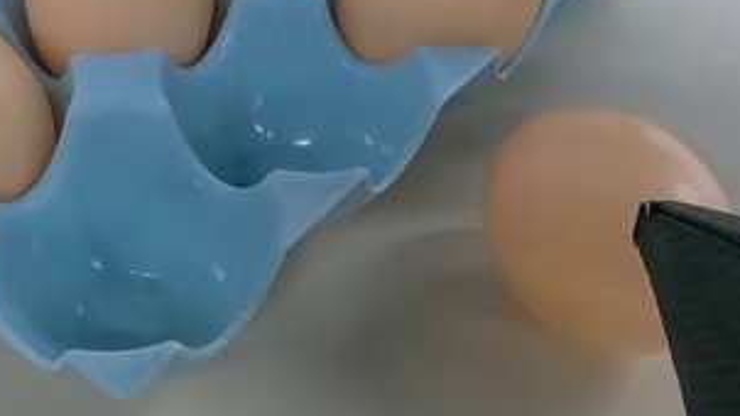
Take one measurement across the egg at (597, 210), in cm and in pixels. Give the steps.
Real size: about 3.9 cm
Opposite edges: (546, 326), (638, 119)
Apparent size = sqrt((638 - 546)^2 + (326 - 119)^2) = 227 px
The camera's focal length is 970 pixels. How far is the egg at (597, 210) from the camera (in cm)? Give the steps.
Depth = focal length * real size / apparent size = 970 * 3.9 / 227 = 16.7 cm
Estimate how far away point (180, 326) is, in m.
0.153
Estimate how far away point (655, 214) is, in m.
0.103
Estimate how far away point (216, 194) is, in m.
0.160
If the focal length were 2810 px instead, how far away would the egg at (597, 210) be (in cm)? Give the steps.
Depth = focal length * real size / apparent size = 2810 * 3.9 / 227 = 48.3 cm
